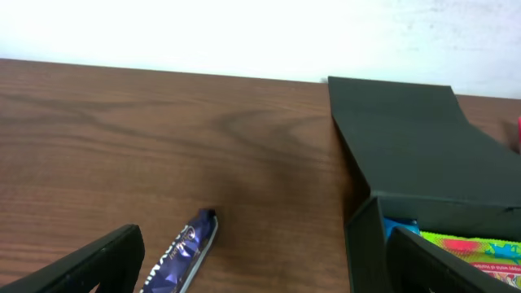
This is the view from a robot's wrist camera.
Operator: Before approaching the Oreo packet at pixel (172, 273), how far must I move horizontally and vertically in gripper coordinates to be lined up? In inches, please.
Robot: It's 3.1 inches to the left and 5.1 inches down in the gripper's frame.
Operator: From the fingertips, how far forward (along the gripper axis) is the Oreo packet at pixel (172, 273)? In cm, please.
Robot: 8.9 centimetres ahead.
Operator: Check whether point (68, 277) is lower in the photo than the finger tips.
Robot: Yes.
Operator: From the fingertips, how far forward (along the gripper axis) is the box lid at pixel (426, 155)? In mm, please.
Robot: 180 millimetres along the approach axis.
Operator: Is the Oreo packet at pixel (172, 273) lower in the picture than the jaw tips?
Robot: Yes.
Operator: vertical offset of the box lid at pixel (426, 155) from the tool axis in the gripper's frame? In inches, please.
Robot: The up/down offset of the box lid at pixel (426, 155) from the tool axis, in the gripper's frame, is 2.4 inches down.
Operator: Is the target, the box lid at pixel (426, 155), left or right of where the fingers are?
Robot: Hmm, right.
